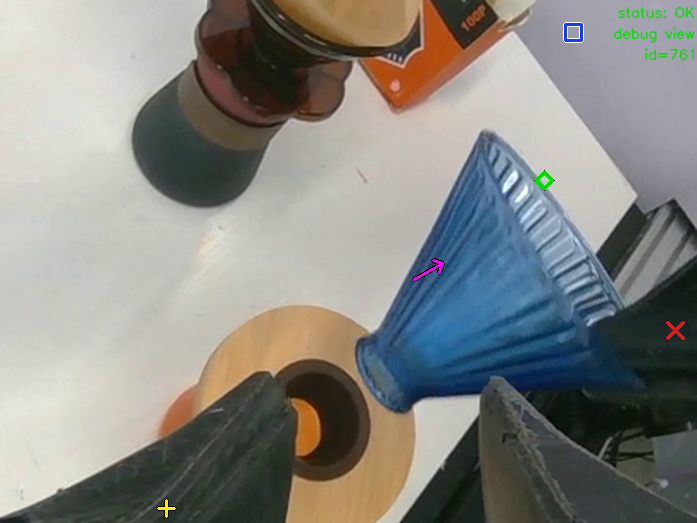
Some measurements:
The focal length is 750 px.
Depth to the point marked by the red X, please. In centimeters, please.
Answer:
23.0 centimeters.
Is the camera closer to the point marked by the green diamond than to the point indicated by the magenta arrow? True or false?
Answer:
False.
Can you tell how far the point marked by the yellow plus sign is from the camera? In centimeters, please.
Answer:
8.2 centimeters.
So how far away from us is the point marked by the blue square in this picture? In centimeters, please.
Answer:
81.1 centimeters.
